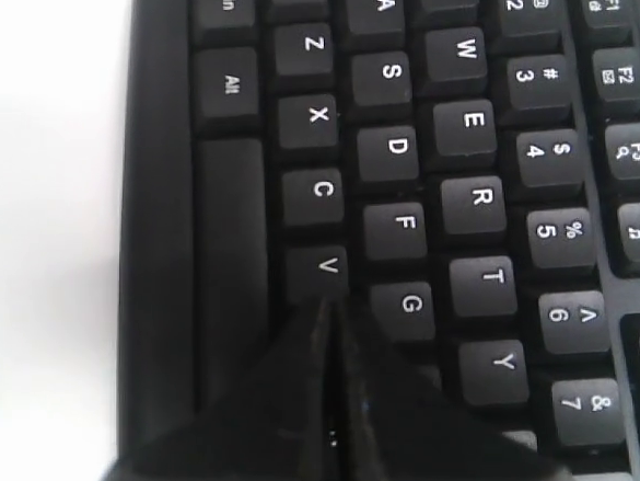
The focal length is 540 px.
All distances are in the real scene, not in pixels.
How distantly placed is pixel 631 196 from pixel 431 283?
0.051 metres

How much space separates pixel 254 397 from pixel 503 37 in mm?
106

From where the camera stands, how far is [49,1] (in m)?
0.155

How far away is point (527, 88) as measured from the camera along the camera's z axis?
12.9cm

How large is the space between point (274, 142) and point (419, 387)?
74 mm

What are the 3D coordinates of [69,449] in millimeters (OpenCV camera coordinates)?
(-62, 52, 139)

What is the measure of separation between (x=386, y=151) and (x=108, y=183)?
76mm

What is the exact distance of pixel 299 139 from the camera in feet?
0.427

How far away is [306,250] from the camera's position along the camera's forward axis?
12.7 cm

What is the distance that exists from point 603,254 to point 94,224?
5.04 inches

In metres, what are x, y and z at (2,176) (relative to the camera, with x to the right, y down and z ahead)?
(-0.087, -0.017, 0.149)

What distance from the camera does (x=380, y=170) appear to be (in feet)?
0.420

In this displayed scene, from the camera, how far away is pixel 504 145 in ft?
0.425

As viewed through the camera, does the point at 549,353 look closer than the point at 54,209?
Yes

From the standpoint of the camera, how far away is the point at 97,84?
151mm

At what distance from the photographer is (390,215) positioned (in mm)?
126

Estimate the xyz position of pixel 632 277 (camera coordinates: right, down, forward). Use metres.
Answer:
(0.072, 0.008, 0.125)

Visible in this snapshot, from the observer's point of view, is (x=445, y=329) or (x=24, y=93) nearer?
(x=445, y=329)

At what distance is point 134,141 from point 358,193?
0.193ft

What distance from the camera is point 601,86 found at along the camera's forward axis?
129 millimetres

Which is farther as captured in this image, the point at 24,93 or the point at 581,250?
the point at 24,93
